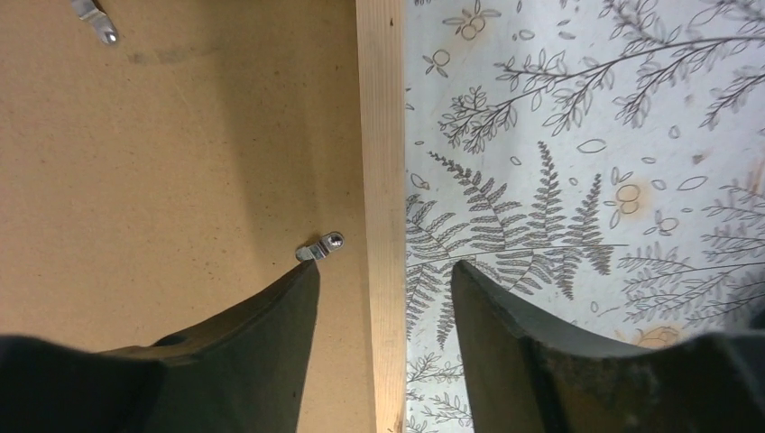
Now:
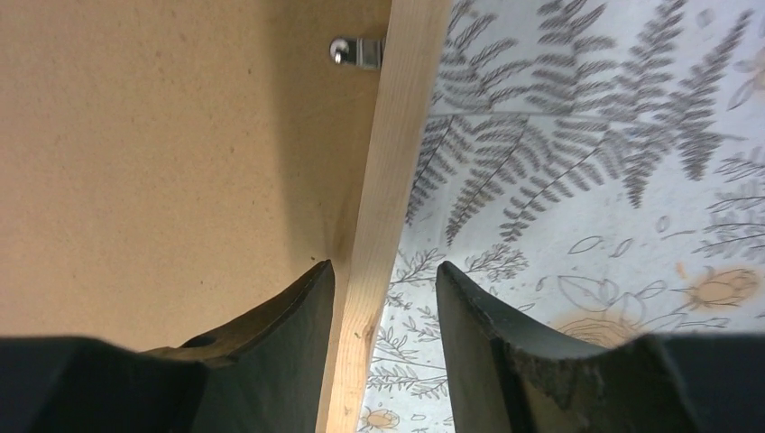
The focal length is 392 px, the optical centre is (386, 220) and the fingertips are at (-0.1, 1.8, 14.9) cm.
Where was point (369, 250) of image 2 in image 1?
[382, 367]
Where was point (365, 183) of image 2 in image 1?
[372, 324]
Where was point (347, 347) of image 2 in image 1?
out of view
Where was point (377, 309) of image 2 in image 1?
[401, 408]
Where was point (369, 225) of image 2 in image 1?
[378, 350]
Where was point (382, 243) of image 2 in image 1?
[393, 362]
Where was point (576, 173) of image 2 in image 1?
[521, 285]
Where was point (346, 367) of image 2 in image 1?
out of view
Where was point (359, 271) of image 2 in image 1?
[378, 384]
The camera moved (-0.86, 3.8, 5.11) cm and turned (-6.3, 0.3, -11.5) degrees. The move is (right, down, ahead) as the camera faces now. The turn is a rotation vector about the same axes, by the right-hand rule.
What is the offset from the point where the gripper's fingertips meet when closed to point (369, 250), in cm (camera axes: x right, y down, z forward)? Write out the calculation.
In image 1: (382, 367)
Lens distortion: small
Corrected for the turn = (382, 367) rotated by (6.3, -0.3, 11.5) degrees = (356, 316)
Shift in y = 316 − 250 = 66 px
Pixels from centre = 316 − 220 = 96 px
Depth = (focal length × move down − pixels from centre × move ahead) ÷ shift = (392 × 3.8 − 96 × 5.11) ÷ 66 = (1489.6 − 490.56) ÷ 66 = 999.04 ÷ 66 = 15.1 cm
Right of the camera = (x − centre x) × depth ÷ focal length = (369 − 386) × 15.1 ÷ 392 = -0.7 cm
Down from the camera = (y − centre y) × depth ÷ focal length = (250 − 220) × 15.1 ÷ 392 = 1.2 cm
Offset = (right, down, depth) − fingertips = (-0.7, 1.2, 15.1) − (-0.1, 1.8, 14.9) = (-0.6, -0.6, 0.2) cm
Between the fingers? maybe
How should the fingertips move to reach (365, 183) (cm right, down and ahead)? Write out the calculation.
In image 1: (372, 324)
Lens distortion: small
Corrected for the turn = (372, 324) rotated by (6.3, -0.3, 11.5) degrees = (355, 274)
Shift in y = 274 − 183 = 91 px
Pixels from centre = 274 − 220 = 54 px
Depth = (focal length × move down − pixels from centre × move ahead) ÷ shift = (392 × 3.8 − 54 × 5.11) ÷ 91 = (1489.6 − 275.94) ÷ 91 = 1213.66 ÷ 91 = 13.3 cm
Right of the camera = (x − centre x) × depth ÷ focal length = (365 − 386) × 13.3 ÷ 392 = -0.7 cm
Down from the camera = (y − centre y) × depth ÷ focal length = (183 − 220) × 13.3 ÷ 392 = -1.3 cm
Offset = (right, down, depth) − fingertips = (-0.7, -1.3, 13.3) − (-0.1, 1.8, 14.9) = (-0.6, -3.1, -1.6) cm
Between the fingers? no
